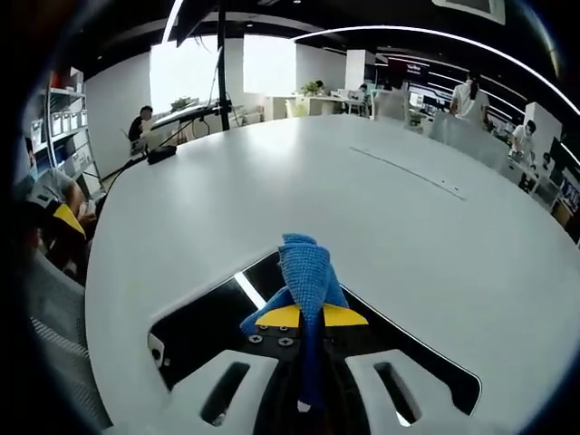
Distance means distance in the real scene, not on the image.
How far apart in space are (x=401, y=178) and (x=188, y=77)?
4503 millimetres

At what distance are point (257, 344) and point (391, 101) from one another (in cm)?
217.2

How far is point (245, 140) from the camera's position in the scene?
49.9 cm

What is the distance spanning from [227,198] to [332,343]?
0.234m

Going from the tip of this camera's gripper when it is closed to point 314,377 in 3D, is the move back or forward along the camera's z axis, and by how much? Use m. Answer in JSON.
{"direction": "back", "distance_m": 0.060}

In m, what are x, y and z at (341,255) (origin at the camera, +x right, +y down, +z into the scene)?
(0.037, 0.033, 0.175)

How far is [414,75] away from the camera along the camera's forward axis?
1.755m

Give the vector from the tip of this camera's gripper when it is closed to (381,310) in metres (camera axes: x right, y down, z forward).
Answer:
(0.051, 0.015, 0.001)

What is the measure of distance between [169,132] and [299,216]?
2580mm

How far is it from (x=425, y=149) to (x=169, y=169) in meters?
0.775

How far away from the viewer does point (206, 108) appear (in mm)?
558

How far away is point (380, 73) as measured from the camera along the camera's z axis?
8.564ft

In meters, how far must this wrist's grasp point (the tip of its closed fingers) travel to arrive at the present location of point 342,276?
0.037

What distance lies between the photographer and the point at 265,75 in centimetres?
392.0

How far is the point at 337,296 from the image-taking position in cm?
11.2

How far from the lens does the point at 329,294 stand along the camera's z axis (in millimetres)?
111

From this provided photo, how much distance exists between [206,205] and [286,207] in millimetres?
113

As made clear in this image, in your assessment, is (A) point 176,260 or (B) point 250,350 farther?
(A) point 176,260

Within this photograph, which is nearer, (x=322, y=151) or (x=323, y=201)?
(x=323, y=201)

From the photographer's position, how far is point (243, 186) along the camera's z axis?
0.278 metres

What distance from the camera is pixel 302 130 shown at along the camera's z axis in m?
0.596

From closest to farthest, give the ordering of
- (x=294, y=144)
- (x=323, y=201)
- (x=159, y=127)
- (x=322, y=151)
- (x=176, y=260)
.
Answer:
(x=176, y=260) < (x=323, y=201) < (x=322, y=151) < (x=294, y=144) < (x=159, y=127)

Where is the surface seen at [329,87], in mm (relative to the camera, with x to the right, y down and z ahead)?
(839, -3995, 4695)

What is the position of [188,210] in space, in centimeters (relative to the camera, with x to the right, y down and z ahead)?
(-15.6, -1.3, 23.0)

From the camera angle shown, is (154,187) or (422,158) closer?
(154,187)

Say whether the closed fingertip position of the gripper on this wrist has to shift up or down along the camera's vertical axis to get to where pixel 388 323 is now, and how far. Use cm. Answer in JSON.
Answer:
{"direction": "down", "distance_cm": 2.0}

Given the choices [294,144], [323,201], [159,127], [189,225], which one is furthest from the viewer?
[159,127]
